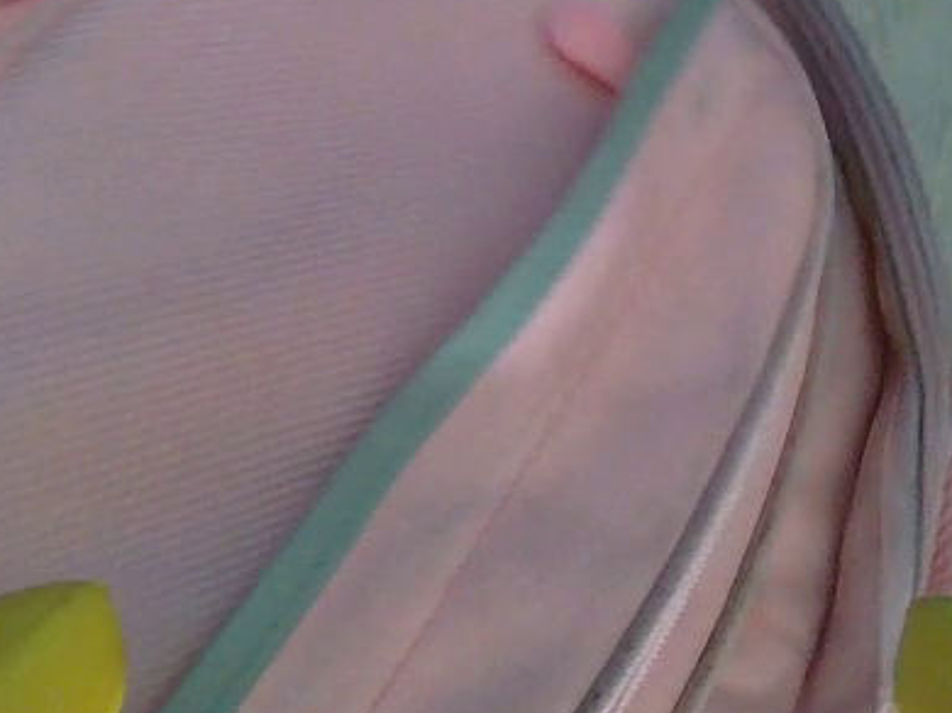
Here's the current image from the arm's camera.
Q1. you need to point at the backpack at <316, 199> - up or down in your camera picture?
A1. up

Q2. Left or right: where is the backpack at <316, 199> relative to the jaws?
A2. left

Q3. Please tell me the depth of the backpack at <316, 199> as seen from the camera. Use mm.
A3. 170

